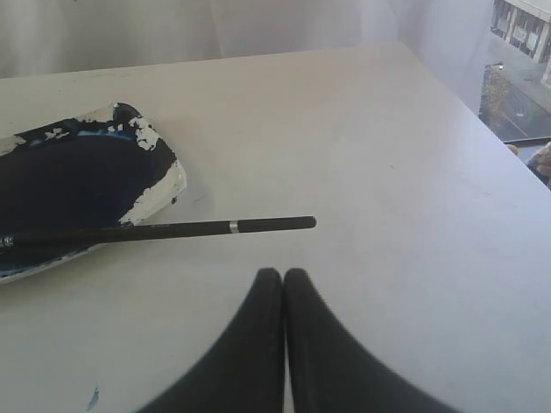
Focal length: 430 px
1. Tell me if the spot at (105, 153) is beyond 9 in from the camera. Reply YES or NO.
YES
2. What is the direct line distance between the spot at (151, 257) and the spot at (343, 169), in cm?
about 20.2 cm
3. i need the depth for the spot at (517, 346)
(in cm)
about 27.4 cm
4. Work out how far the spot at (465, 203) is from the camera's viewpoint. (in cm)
about 38.0 cm
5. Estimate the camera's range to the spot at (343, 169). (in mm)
about 431 mm
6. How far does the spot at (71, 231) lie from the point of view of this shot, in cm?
about 34.0 cm
